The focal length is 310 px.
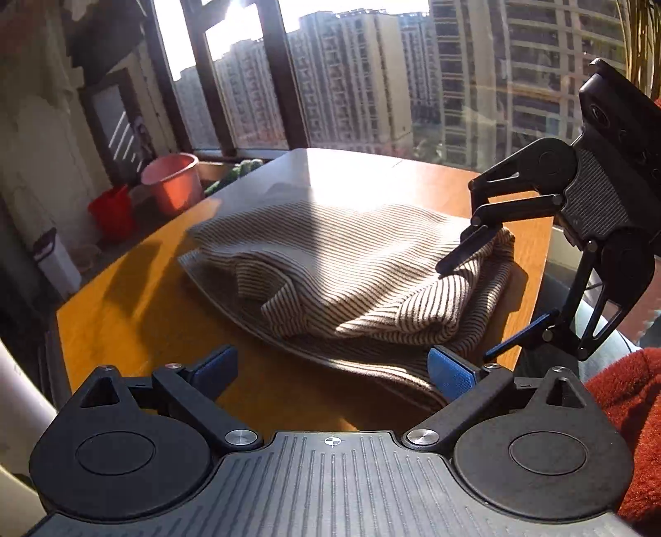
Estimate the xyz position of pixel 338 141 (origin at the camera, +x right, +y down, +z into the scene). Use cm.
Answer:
(1.7, -60.9, 130.6)

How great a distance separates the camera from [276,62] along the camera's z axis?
3.646 feet

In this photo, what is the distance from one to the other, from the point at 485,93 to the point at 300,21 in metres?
0.81

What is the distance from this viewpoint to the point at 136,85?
1.66 m

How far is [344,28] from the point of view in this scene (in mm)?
920

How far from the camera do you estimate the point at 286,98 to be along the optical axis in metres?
1.22

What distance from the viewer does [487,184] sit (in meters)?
0.18

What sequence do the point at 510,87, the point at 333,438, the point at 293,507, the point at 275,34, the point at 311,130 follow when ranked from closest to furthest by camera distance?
the point at 293,507, the point at 333,438, the point at 510,87, the point at 275,34, the point at 311,130

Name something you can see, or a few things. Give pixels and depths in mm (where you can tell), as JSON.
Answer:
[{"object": "white bin", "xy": [57, 261]}, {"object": "striped garment", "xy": [351, 268]}, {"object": "red bucket", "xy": [111, 210], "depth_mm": 1615}, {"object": "pink bucket", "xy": [171, 181], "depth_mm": 1650}, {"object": "wooden table", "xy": [144, 298]}]

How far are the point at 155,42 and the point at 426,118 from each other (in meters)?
2.13

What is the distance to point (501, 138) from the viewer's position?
0.90 m

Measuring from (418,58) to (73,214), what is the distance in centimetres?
228.0

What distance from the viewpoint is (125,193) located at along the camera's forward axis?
169.0 centimetres

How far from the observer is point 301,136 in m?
1.34

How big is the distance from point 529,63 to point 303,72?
36.59 inches

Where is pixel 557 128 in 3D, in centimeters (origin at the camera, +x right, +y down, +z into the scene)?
(73.6, -48.8, 73.6)

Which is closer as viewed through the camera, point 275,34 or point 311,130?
point 275,34
